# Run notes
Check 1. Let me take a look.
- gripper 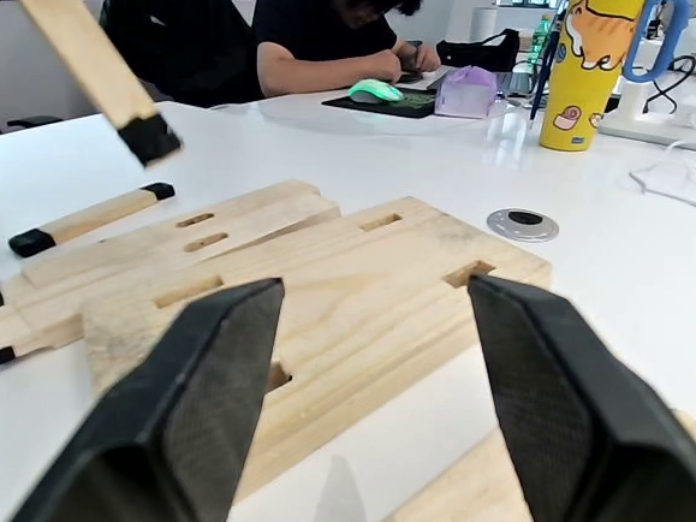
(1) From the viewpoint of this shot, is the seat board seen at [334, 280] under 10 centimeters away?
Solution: no
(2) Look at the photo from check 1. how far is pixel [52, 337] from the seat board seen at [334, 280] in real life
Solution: ~15.6 centimeters
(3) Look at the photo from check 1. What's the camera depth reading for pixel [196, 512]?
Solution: ~6.1 centimeters
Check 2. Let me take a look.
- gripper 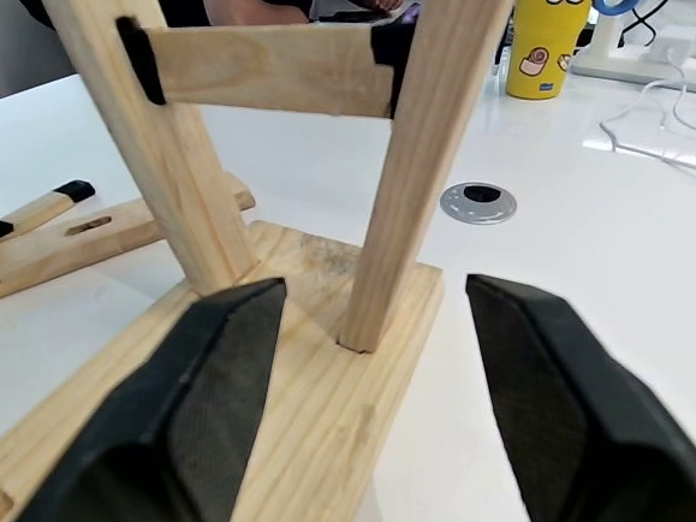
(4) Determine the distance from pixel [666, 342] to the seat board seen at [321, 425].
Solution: ~17.9 centimeters
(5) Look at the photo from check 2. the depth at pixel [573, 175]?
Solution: ~31.3 centimeters
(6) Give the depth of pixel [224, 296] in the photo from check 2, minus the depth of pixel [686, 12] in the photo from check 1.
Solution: -32.2 centimeters
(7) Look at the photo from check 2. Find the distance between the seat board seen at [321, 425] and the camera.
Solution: ~14.1 centimeters
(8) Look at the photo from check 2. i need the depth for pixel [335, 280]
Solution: ~19.9 centimeters
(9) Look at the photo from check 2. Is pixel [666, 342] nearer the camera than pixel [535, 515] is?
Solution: no
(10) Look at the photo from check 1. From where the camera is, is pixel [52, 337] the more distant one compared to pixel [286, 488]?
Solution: yes
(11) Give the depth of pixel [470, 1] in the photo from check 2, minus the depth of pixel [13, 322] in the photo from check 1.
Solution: -11.9 centimeters
